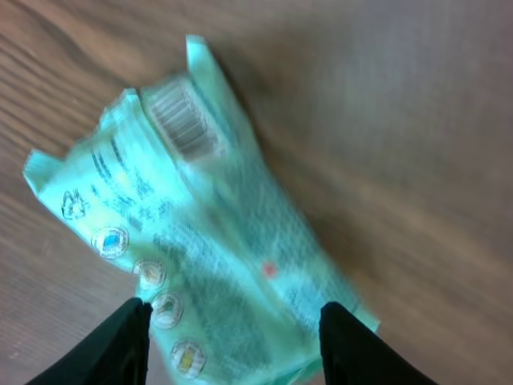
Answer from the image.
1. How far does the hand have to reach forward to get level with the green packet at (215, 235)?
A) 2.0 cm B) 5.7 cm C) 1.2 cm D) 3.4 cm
D)
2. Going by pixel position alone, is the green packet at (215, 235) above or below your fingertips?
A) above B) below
A)
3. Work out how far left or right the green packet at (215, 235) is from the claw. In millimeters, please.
Left by 10 mm.
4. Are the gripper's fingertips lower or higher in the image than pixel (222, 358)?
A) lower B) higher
B)
